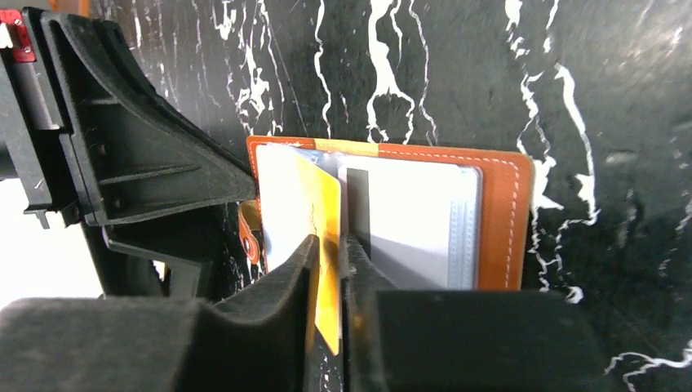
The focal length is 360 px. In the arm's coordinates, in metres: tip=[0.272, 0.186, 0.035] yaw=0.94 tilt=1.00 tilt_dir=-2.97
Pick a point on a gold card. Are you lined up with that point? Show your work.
Gold card: pixel (322, 204)
Going straight down, the gripper lands at: (336, 238)
Offset right in the picture ≈ -0.009 m
Offset up in the picture ≈ 0.014 m
Picture right, in the arm's axes = (cos(yaw), sin(yaw)) = (cos(0.94), sin(0.94)) = (0.590, 0.808)
Picture up, in the arm's axes = (-sin(yaw), cos(yaw)) = (-0.808, 0.590)
Move = offset right × picture right + offset up × picture up = -0.009 × (0.590, 0.808) + 0.014 × (-0.808, 0.590) = (-0.017, 0.001) m
Target = tip + move = (0.272, 0.186) + (-0.017, 0.001) = (0.255, 0.187) m
Distance to move = √((-0.017)² + 0.001²) = 0.017 m
Lined up (within 0.02 m)? 0.017 < 0.02, so yes
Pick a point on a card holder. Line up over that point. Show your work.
Card holder: pixel (499, 220)
Going straight down, the gripper lands at: (336, 238)
Offset right in the picture ≈ 0.063 m
Offset up in the picture ≈ 0.020 m
Picture right, in the arm's axes = (cos(yaw), sin(yaw)) = (cos(0.94), sin(0.94)) = (0.590, 0.808)
Picture up, in the arm's axes = (-sin(yaw), cos(yaw)) = (-0.808, 0.590)
Move = offset right × picture right + offset up × picture up = 0.063 × (0.590, 0.808) + 0.020 × (-0.808, 0.590) = (0.021, 0.063) m
Target = tip + move = (0.272, 0.186) + (0.021, 0.063) = (0.293, 0.249) m
Distance to move = √(0.021² + 0.063²) = 0.066 m
Lined up before the move (within 0.02 m)? 0.066 ≥ 0.02, so no
